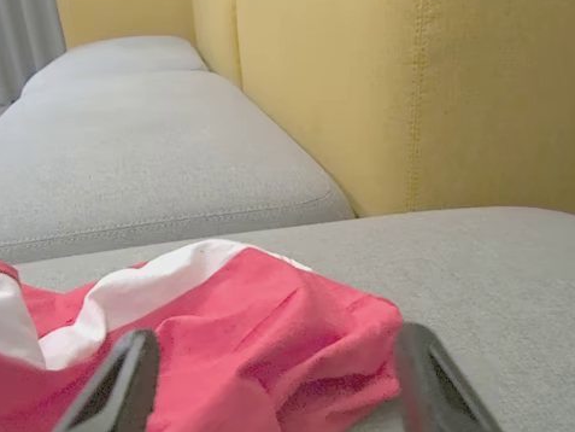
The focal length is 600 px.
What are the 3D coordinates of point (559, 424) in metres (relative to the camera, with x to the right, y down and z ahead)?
(0.128, 0.098, 0.273)

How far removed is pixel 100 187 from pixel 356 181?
0.315 meters

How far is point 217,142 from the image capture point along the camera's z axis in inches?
34.36

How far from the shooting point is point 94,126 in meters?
0.956

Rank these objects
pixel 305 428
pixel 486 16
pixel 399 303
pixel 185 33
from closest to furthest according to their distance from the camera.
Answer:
pixel 305 428
pixel 399 303
pixel 486 16
pixel 185 33

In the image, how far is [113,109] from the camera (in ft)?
3.563

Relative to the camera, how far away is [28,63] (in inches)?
136.40

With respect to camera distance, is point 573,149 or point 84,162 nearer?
point 573,149

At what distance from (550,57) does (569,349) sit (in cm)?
40.9

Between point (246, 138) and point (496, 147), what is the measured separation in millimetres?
369

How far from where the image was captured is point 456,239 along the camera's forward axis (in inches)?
18.81

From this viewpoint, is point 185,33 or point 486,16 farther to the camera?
point 185,33

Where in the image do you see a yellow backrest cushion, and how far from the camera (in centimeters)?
(447,19), 62.1 centimeters

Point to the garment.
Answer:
(221, 346)

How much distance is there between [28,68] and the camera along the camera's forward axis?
347.2cm

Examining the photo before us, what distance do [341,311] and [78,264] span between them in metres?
0.257

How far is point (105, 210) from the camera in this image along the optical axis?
0.672m

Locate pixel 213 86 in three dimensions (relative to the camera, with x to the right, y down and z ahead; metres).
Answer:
(-0.164, -0.283, 1.365)

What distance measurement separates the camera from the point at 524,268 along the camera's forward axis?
0.424 m
